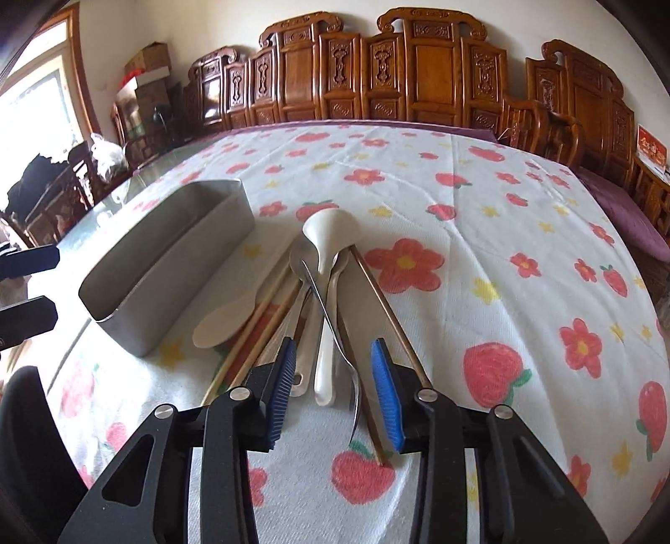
depth check: the white ladle-style spoon @ (x=329, y=234) vs the point at (x=240, y=420), which is farther
the white ladle-style spoon @ (x=329, y=234)
depth check: the point at (x=304, y=92) vs the utensils @ (x=323, y=301), which is farther
the point at (x=304, y=92)
depth check: the point at (x=351, y=257) vs the point at (x=193, y=396), which is farther
the point at (x=351, y=257)
depth check: the point at (x=146, y=329) vs the point at (x=429, y=125), which is farther
the point at (x=429, y=125)
From where this photo was taken, how far away is the point at (x=357, y=253)? Roughly is fine.
22 centimeters
Length of the straight line joining the white ladle-style spoon @ (x=329, y=234) and the point at (x=304, y=92)? Roughly is fine.
134 centimeters
So how far is the point at (x=357, y=253) from the utensils @ (x=323, y=301)? Roughly is fine.
6 centimeters
